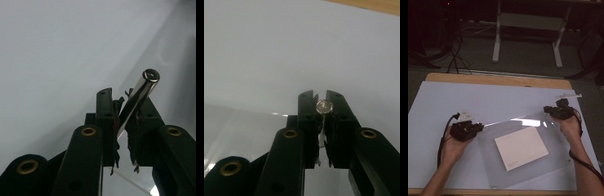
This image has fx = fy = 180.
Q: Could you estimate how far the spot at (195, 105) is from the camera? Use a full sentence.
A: In camera coordinates, the spot at (195, 105) has a depth of 19.2 cm.
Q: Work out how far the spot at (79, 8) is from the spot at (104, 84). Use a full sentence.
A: The spot at (79, 8) and the spot at (104, 84) sit about 15.0 cm from each other.
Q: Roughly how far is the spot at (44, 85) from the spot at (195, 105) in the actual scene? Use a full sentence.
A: In the real scene, the spot at (44, 85) and the spot at (195, 105) are separated by 16.5 cm, point to point.
